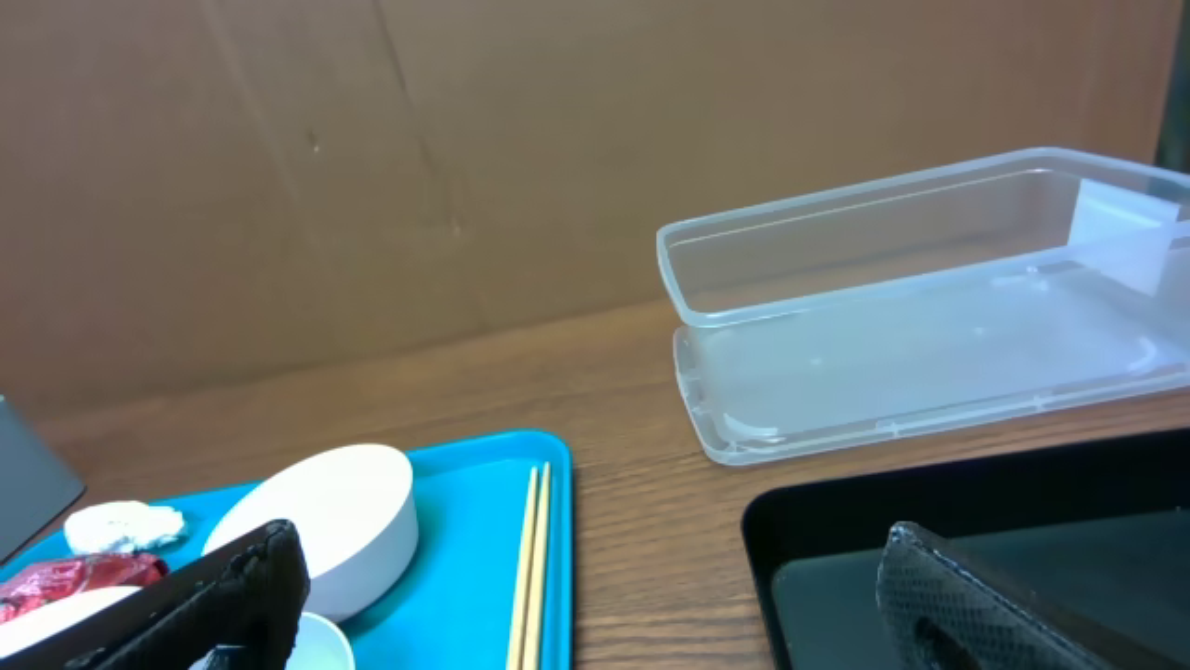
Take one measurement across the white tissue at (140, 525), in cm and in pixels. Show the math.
Physical size: about 8.7 cm
Opposite edges: (63, 529), (184, 524)
Size in pixels = sqrt((184 - 63)^2 + (529 - 524)^2) = 121 px
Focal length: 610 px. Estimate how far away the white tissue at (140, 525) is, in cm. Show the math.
Depth = focal length * physical size / size in pixels = 610 * 8.7 / 121 = 43.9 cm
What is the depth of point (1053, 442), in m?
0.338
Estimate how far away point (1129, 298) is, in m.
0.342
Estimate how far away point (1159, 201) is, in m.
0.385
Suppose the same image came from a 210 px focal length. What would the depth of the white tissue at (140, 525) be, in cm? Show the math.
Depth = focal length * physical size / size in pixels = 210 * 8.7 / 121 = 15.1 cm
